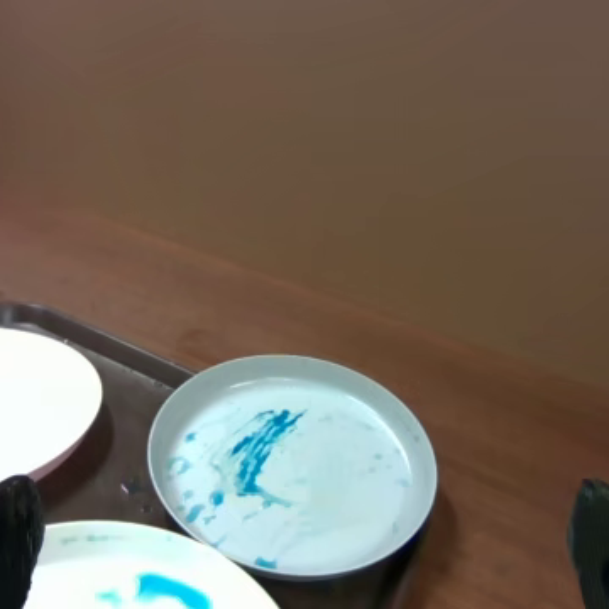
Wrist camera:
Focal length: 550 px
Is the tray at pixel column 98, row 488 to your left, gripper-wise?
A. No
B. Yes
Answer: B
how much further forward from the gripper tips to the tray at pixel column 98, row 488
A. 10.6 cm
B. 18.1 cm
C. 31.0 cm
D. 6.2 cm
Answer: B
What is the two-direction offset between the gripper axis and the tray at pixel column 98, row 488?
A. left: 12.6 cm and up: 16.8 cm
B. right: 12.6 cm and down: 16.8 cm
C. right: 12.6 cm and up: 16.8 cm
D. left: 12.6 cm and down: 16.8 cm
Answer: D
